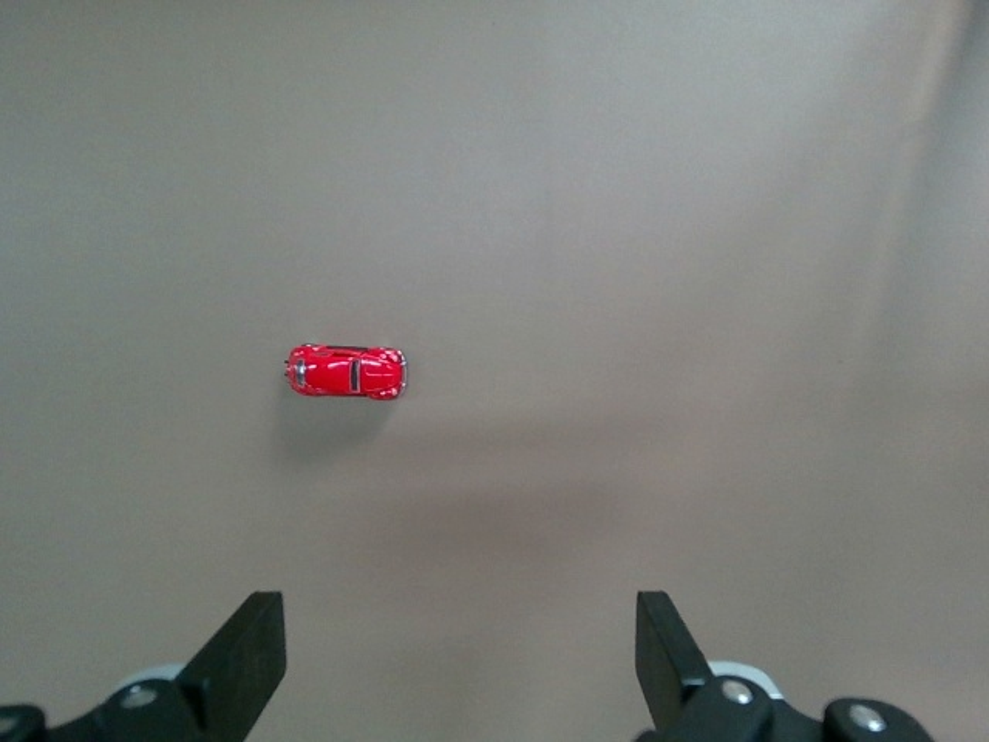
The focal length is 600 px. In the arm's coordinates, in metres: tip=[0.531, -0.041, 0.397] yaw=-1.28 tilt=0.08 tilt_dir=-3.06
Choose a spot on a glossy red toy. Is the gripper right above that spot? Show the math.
Glossy red toy: at (317, 370)
Spot straight below the gripper: (495, 371)
Gap right in the image ≈ -0.156 m
Gap up in the image ≈ 0.009 m
Image right, in the arm's axes = (cos(yaw), sin(yaw)) = (cos(-1.28), sin(-1.28)) = (0.287, -0.958)
Image up, in the arm's axes = (-sin(yaw), cos(yaw)) = (0.958, 0.287)
Move = gap right × image right + gap up × image up = -0.156 × (0.287, -0.958) + 0.009 × (0.958, 0.287) = (-0.036, 0.152) m
New position = tip + move = (0.531, -0.041) + (-0.036, 0.152) = (0.495, 0.111) m
Distance to move = √((-0.036)² + 0.152²) = 0.156 m
Lined up (within 0.02 m)? 0.156 ≥ 0.02, so no
